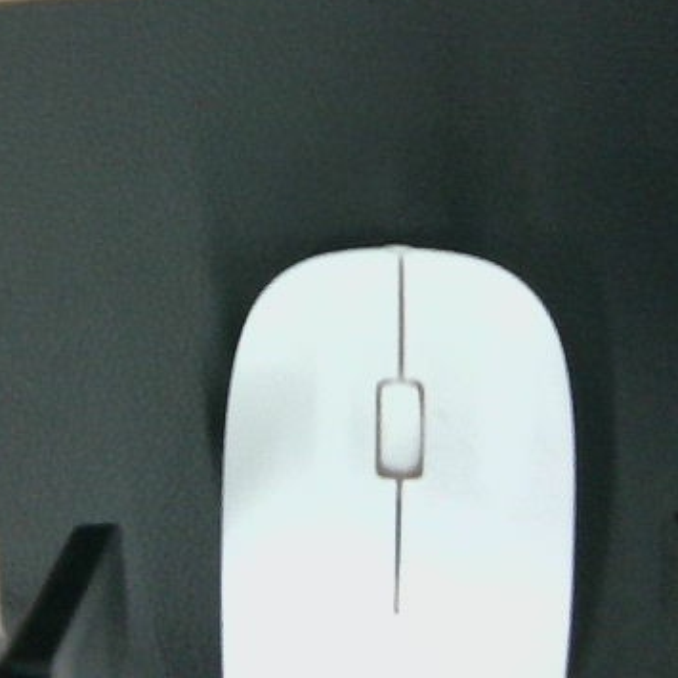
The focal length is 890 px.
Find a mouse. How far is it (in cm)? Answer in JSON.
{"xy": [400, 524], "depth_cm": 14.4}
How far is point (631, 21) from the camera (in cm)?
15.1
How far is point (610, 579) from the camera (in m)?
0.169
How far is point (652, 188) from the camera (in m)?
0.155
